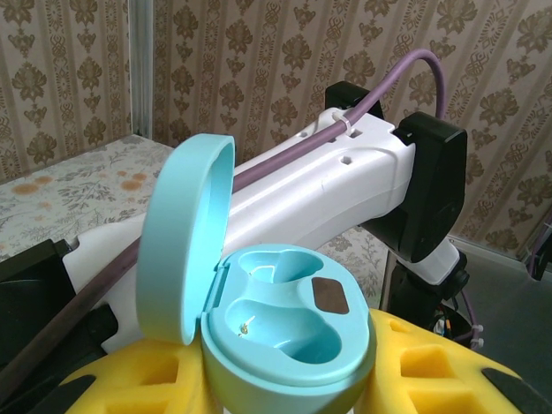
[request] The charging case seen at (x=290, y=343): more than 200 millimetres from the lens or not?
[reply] No
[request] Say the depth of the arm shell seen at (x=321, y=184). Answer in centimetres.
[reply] Around 17.2 centimetres
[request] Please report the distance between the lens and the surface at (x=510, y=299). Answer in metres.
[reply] Around 0.644 metres
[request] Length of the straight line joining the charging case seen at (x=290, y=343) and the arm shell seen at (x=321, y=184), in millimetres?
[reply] Around 106 millimetres
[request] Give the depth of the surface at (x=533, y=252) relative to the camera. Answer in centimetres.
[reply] Around 71.2 centimetres
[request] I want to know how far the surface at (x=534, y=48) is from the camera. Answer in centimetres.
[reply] Around 59.7 centimetres
